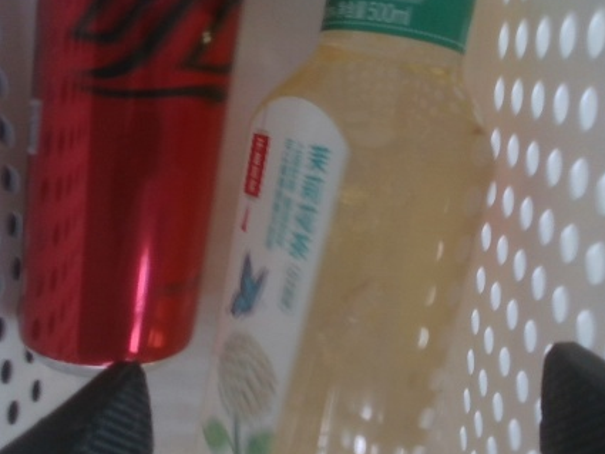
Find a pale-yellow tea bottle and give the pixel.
345,252

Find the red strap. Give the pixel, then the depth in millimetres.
This photo doesn't show any red strap.

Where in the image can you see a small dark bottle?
I can't answer that: there isn't a small dark bottle in the photo.

